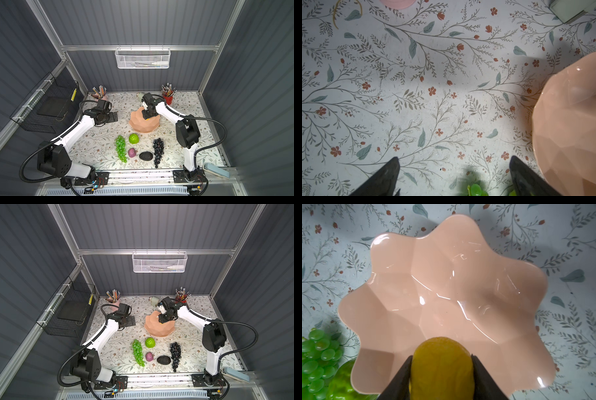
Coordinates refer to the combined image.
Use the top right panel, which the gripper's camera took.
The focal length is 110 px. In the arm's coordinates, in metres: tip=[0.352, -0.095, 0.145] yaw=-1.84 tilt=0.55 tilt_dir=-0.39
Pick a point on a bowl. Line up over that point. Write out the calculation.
Bowl: at (573, 119)
Going straight down, the gripper lands at: (447, 131)
Error right in the picture ~ 0.271 m
Error up in the picture ~ 0.020 m
Picture right, in the arm's axes = (cos(yaw), sin(yaw)) = (cos(-1.84), sin(-1.84)) = (-0.266, -0.964)
Picture up, in the arm's axes = (-sin(yaw), cos(yaw)) = (0.964, -0.266)
Move = error right * picture right + error up * picture up = 0.271 * (-0.266, -0.964) + 0.020 * (0.964, -0.266) = (-0.053, -0.267) m
Goal = tip + move = (0.352, -0.095) + (-0.053, -0.267) = (0.299, -0.362) m
Length of the move = sqrt((-0.053)**2 + (-0.267)**2) = 0.272 m
Lined up before moving (within 0.02 m)? 0.272 >= 0.02, so no
